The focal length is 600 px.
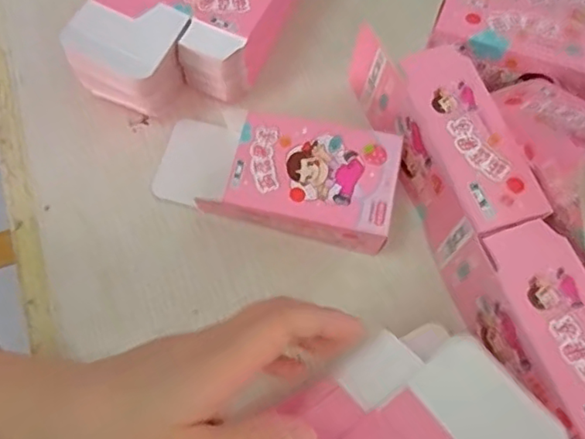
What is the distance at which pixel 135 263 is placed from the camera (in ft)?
1.333

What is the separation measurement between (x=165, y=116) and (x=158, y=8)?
7.9cm

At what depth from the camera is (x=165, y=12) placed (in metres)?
0.398

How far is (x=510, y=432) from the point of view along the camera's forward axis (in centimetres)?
28.7

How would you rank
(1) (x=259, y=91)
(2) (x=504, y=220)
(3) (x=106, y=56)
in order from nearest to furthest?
(2) (x=504, y=220)
(3) (x=106, y=56)
(1) (x=259, y=91)

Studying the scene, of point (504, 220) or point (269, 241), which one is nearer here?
point (504, 220)

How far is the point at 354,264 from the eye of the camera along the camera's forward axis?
1.359 feet

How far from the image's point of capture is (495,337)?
0.367m

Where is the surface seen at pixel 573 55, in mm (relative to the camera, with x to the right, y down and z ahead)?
(177, -105, 394)

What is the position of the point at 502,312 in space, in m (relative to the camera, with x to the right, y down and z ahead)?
(0.117, 0.051, 0.353)

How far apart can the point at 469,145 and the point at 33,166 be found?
0.303 m

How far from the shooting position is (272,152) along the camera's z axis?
1.286 feet

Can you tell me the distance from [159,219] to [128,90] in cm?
9.2

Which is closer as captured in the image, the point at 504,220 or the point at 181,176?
the point at 504,220

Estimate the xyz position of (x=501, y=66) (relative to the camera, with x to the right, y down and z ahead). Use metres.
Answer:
(0.138, -0.102, 0.407)

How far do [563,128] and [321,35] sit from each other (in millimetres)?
213

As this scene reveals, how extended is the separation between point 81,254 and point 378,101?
9.15 inches

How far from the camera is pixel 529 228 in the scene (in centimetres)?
35.0

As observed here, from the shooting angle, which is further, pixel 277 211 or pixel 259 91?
pixel 259 91

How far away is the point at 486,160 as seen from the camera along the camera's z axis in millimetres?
366

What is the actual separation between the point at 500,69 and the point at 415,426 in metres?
0.240

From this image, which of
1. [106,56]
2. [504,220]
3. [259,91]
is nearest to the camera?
[504,220]

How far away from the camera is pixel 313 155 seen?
0.390m
